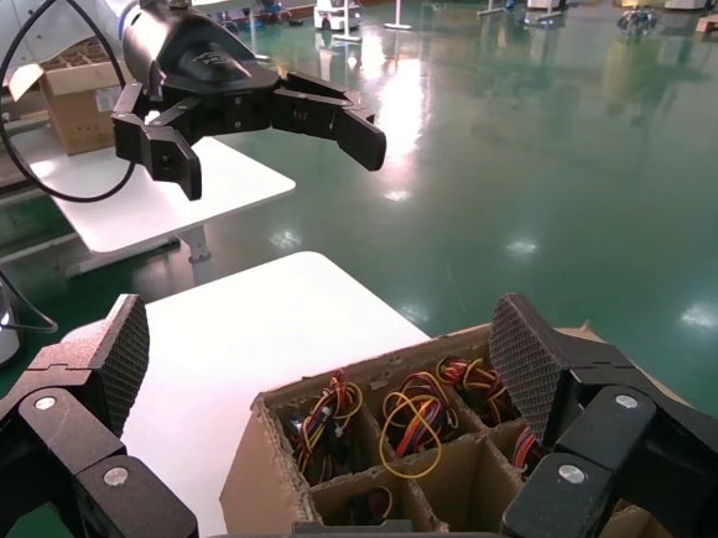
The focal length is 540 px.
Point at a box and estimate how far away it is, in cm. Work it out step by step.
Position in the image: (79, 89)
Edges: (76, 67), (94, 150)
Size in the image = √((94 − 76)² + (150 − 67)²) = 85 px
True size ≈ 29.1 cm
Distance = focal length × true size / size in the image = 540 × 29.1 / 85 = 184.9 cm
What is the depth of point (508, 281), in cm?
204.1
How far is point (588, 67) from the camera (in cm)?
423.7
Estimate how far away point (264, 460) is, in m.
0.446
